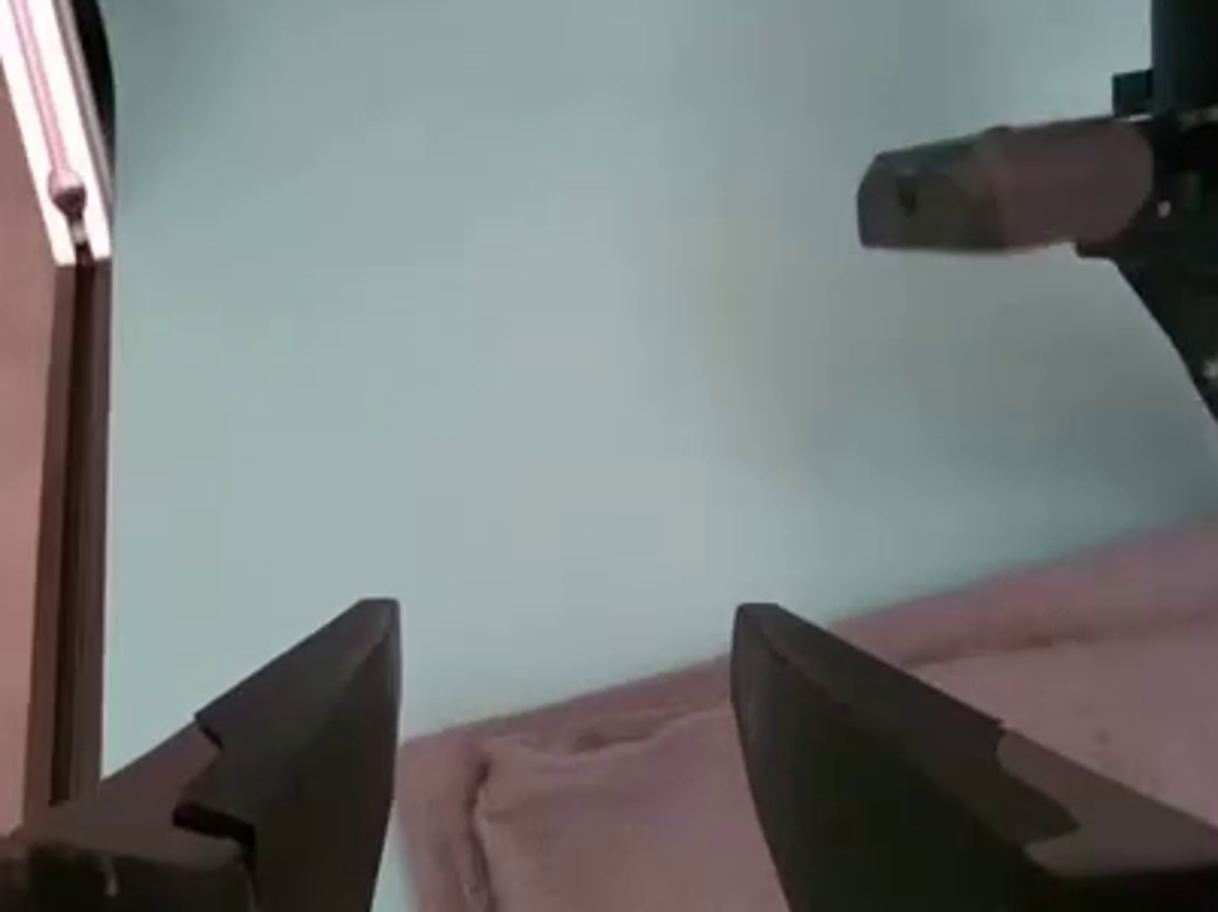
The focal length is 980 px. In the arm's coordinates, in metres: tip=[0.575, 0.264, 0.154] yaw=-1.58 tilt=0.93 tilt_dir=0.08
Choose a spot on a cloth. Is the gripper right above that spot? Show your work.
Cloth: pixel (1201, 655)
Spot straight below the gripper: (584, 876)
Error right in the picture ≈ 0.153 m
Error up in the picture ≈ 0.047 m
Picture right, in the arm's axes = (cos(yaw), sin(yaw)) = (cos(-1.58), sin(-1.58)) = (-0.009, -1.000)
Picture up, in the arm's axes = (-sin(yaw), cos(yaw)) = (1.000, -0.009)
Move = error right * picture right + error up * picture up = 0.153 * (-0.009, -1.000) + 0.047 * (1.000, -0.009) = (0.046, -0.153) m
New position = tip + move = (0.575, 0.264) + (0.046, -0.153) = (0.621, 0.111) m
Distance to move = sqrt(0.046^2 + (-0.153)^2) = 0.160 m
Lined up (within 0.02 m)? 0.160 >= 0.02, so no
